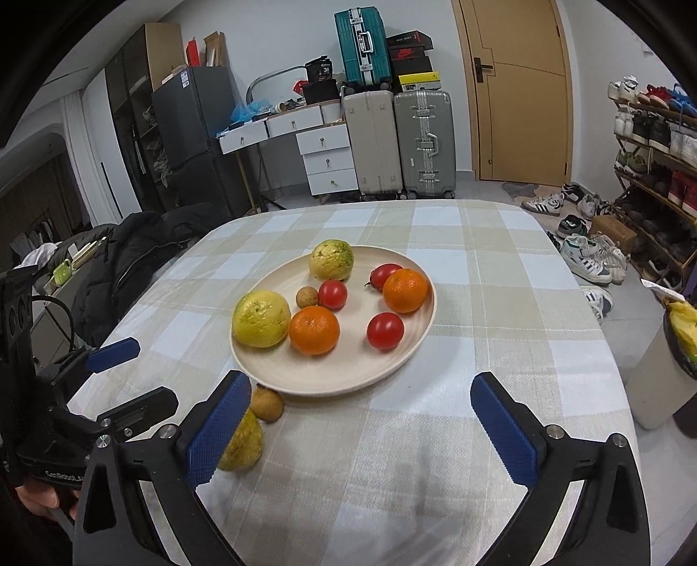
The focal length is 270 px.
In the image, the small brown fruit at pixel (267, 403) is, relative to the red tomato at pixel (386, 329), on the left.
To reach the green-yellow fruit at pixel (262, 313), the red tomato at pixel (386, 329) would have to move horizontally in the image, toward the left.
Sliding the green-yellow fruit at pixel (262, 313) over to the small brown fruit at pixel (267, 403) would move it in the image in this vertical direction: down.
